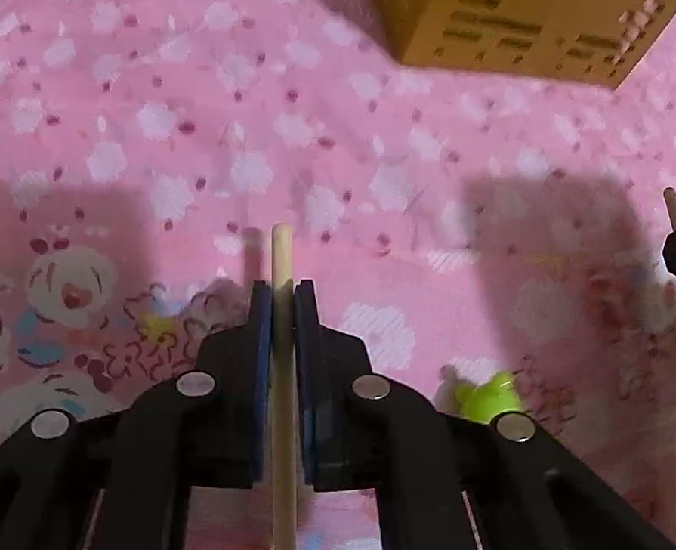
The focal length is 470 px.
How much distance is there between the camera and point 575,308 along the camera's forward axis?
169mm

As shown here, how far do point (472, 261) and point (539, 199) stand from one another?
0.05 m

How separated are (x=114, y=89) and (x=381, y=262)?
12.0 cm

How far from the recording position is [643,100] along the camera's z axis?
23.0 cm

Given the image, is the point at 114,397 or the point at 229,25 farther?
the point at 229,25

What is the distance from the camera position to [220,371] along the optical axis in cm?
8.9

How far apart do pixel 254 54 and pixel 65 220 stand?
102 millimetres

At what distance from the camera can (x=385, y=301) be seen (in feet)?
0.51

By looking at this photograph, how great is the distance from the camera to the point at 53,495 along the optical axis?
2.11 inches

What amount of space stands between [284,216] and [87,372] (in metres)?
0.08

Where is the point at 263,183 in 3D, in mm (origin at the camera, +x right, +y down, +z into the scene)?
(-25, -32, 157)

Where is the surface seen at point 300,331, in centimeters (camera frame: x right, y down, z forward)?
(-0.8, 1.2, 10.1)

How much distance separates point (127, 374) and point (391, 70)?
15.9cm

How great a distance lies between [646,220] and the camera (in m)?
0.20

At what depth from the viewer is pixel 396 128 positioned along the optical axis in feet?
0.58

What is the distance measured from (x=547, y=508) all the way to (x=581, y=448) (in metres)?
0.12

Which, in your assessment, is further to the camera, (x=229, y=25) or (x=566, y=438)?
(x=229, y=25)

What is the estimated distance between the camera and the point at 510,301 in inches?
6.45

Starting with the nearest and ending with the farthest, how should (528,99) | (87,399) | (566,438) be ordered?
1. (87,399)
2. (566,438)
3. (528,99)

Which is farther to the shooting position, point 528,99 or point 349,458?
point 528,99

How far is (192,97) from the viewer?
16.1cm

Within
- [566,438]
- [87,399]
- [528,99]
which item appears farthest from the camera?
[528,99]

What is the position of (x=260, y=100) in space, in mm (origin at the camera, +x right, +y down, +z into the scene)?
(-29, -66, 168)
